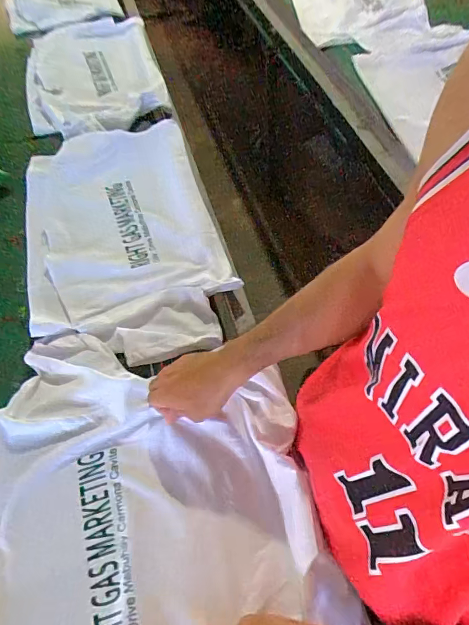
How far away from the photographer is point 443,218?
232mm

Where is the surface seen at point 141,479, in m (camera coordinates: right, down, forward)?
(-0.126, 0.226, 0.567)

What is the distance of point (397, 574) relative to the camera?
1.079 ft

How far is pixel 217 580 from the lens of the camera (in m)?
0.507

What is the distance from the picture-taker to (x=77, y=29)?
1119 mm

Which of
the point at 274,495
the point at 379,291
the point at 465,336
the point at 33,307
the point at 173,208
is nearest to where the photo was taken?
the point at 465,336

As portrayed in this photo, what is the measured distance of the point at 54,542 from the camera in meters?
0.533

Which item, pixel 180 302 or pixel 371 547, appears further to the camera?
pixel 180 302

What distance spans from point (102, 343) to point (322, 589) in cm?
46.2

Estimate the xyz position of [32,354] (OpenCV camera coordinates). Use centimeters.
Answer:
(-32.6, 6.7, 67.4)

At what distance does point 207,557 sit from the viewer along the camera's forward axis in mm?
521

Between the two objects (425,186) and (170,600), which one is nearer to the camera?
(425,186)

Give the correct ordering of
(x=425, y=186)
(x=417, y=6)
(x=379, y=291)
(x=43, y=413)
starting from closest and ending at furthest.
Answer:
1. (x=425, y=186)
2. (x=379, y=291)
3. (x=43, y=413)
4. (x=417, y=6)

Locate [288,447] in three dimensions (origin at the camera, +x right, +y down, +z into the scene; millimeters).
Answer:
(73, 183, 570)

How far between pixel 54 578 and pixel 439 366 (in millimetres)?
526

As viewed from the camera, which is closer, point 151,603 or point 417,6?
point 151,603

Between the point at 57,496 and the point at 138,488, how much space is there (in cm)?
10.9

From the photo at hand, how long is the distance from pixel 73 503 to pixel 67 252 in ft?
1.482

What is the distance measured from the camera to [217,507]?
54.7 cm

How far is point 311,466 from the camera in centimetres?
49.9

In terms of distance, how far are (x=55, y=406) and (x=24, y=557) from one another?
0.189 m

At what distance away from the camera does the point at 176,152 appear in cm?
88.9

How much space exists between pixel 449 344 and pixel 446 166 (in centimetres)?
10.0
